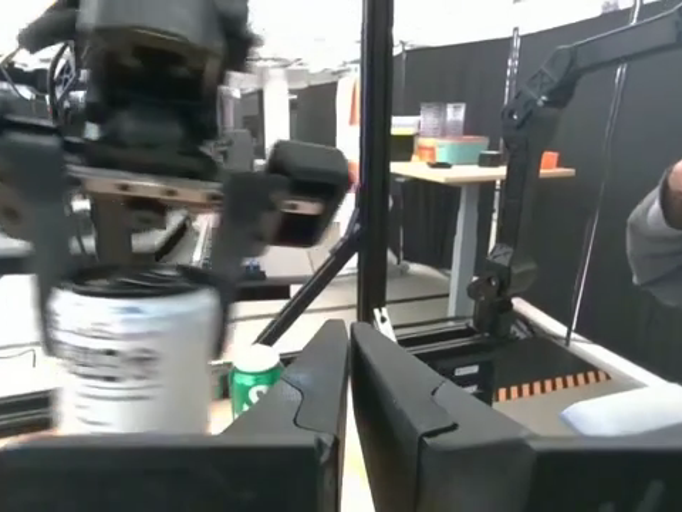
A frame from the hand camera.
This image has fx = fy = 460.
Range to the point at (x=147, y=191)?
20.0 cm.
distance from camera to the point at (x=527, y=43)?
296.2 cm.
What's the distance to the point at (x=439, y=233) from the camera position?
327.5 cm.
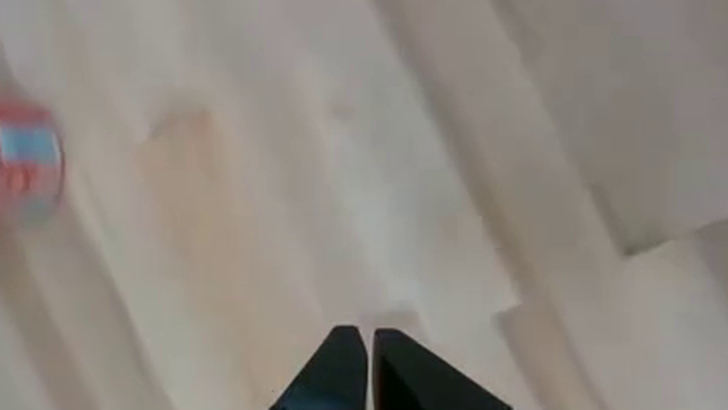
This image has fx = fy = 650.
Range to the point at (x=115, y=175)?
31.6 cm.
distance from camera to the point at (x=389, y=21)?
28.0 cm.
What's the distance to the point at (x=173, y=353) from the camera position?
31.6 cm.
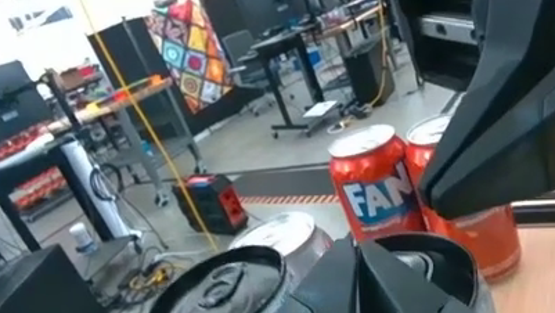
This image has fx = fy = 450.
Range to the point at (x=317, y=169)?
328.4 cm.
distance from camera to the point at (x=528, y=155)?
12.1 cm.
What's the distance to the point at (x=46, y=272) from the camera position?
217.2 cm.
